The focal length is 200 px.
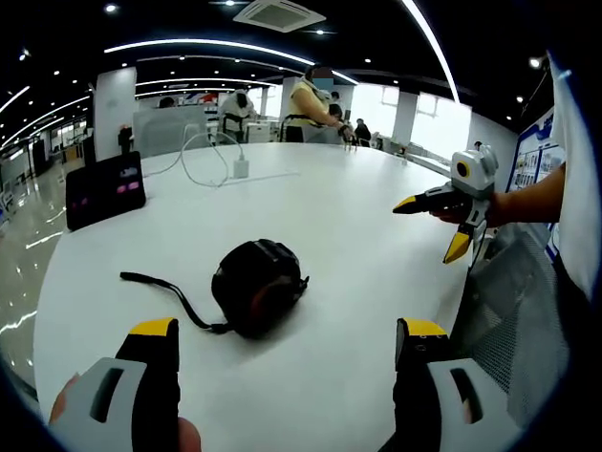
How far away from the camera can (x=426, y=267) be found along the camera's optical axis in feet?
1.044

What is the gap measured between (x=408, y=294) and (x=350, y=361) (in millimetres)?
143

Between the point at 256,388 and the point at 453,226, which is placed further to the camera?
the point at 453,226

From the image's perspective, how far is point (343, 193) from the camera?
1.904 feet

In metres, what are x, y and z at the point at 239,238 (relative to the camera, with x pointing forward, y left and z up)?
(0.332, 0.104, -0.021)

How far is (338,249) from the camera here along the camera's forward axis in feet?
1.108

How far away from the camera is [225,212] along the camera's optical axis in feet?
1.314

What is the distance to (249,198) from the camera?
470mm

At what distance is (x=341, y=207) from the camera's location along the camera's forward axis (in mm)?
490

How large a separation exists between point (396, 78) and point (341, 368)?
649.4 centimetres

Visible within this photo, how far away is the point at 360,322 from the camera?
21.8 centimetres

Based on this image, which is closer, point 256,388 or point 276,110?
point 256,388

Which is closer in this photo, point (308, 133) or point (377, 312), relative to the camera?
point (377, 312)

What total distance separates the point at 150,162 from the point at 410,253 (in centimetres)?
102.9

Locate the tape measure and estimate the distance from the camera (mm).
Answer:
(257, 287), 152 mm

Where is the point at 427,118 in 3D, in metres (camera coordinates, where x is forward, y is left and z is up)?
(4.048, -3.383, 2.869)

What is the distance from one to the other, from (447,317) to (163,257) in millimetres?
441

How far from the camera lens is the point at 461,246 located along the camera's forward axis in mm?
204
